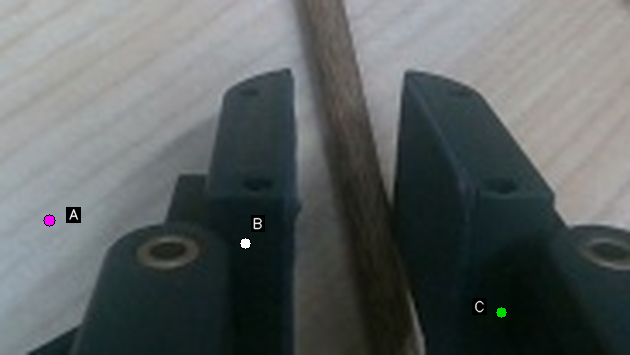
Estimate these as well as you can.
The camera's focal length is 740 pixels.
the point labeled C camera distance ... 7.8cm
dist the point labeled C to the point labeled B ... 2.7cm
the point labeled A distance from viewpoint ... 10.9cm
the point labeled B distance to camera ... 7.5cm
